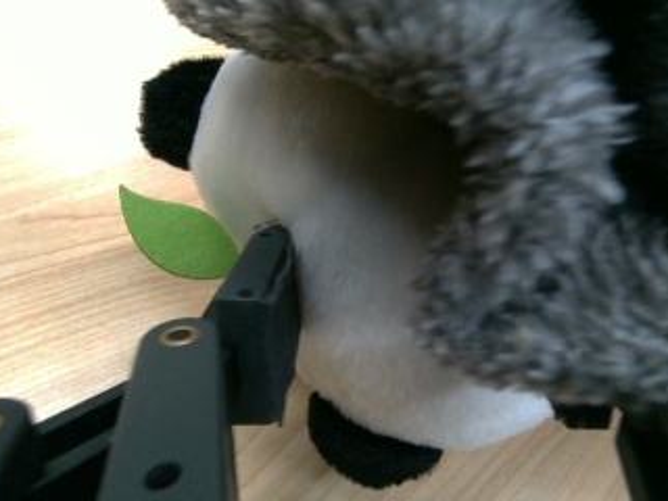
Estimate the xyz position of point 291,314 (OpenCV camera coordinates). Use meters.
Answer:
(-0.008, 0.013, 0.090)

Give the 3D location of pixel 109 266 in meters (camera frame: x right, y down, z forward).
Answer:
(-0.078, 0.005, 0.161)

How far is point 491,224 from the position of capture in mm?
60

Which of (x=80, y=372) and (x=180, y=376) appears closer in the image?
(x=180, y=376)

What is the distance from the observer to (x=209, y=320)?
7.7cm

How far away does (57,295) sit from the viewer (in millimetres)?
151

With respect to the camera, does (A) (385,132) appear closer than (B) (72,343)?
Yes

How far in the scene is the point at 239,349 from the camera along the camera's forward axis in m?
0.077

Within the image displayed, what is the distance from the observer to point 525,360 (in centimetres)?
6.5

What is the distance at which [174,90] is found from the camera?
0.404ft

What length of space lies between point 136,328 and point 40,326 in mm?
28

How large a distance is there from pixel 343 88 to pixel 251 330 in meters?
0.047

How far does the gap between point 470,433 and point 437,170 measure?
0.184 feet

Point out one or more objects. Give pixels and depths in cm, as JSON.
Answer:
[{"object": "cloth", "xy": [564, 209], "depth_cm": 5.6}, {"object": "green felt leaf", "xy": [174, 234], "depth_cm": 17.0}]

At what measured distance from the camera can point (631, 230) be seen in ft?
0.185

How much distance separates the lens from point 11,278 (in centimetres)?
15.0

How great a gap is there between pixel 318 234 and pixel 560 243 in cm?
4.6
